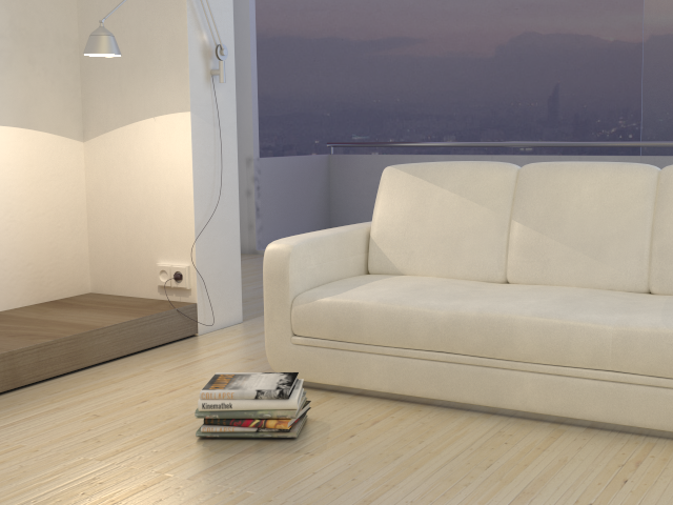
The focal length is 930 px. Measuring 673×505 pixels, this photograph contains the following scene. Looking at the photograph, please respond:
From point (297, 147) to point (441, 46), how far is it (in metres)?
2.10

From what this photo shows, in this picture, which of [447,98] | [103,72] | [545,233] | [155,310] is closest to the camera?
[545,233]

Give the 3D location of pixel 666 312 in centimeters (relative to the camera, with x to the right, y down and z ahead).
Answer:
(109, 20, 302)

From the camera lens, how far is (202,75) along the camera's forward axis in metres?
4.56

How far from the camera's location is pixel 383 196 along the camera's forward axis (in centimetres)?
407

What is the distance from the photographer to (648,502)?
8.02ft

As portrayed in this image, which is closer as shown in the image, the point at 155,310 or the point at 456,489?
the point at 456,489

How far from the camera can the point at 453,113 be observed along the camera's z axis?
11153 mm

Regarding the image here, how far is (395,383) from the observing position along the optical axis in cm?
341

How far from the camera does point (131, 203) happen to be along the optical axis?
4765mm

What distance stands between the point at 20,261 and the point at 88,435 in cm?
169

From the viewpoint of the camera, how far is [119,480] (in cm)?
275

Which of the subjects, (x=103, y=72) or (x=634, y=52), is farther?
(x=634, y=52)

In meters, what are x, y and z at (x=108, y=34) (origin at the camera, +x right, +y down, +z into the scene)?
(-0.93, -0.89, 3.89)

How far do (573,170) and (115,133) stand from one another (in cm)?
235

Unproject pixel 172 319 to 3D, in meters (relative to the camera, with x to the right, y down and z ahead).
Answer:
(-0.77, 0.31, 4.48)

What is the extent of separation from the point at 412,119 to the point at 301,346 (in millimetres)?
7792

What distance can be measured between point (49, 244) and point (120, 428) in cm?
178

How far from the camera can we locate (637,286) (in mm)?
3450

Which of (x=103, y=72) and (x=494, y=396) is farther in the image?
(x=103, y=72)

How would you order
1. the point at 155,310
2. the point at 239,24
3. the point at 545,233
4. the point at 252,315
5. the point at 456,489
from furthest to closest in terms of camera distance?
the point at 239,24 > the point at 252,315 > the point at 155,310 > the point at 545,233 > the point at 456,489

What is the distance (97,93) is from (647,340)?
3.09 meters

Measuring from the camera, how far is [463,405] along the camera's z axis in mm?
3310
